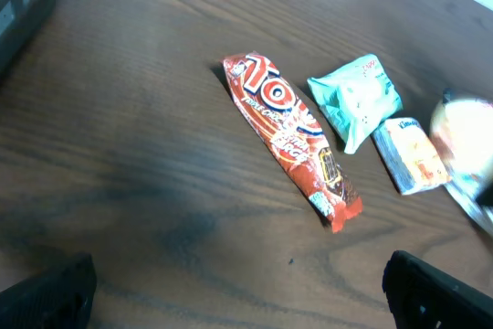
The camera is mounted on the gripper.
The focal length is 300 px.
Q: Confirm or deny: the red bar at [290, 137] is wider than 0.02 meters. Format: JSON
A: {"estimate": true}
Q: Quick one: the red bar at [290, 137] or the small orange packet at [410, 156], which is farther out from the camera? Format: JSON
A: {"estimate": "small orange packet"}
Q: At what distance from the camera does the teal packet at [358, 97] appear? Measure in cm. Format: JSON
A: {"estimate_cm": 28.1}
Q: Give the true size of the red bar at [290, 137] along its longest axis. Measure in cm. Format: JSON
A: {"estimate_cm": 16.3}
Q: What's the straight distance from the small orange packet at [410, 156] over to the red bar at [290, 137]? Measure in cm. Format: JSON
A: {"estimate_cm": 13.5}
